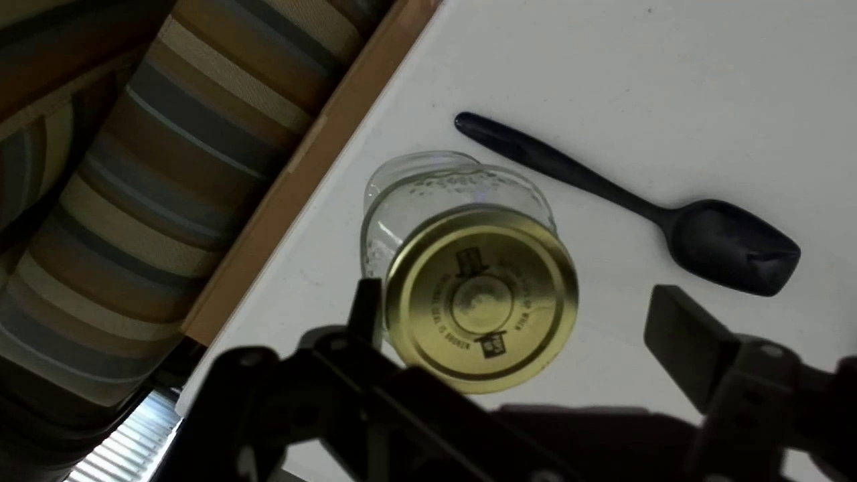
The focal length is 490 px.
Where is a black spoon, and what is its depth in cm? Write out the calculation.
Position in the image: (689, 230)
Endpoints: (458, 130), (792, 273)
Size in the image = √((792 − 458)² + (273 − 130)²) = 363 px
Actual size ≈ 24.3 cm
Distance from the camera = focal length × actual size ÷ size in the image = 490 × 24.3 ÷ 363 = 32.8 cm
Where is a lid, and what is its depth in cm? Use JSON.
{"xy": [482, 304], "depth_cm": 15.9}
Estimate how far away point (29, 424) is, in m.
0.554
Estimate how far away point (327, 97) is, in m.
0.373
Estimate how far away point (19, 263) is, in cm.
37.7
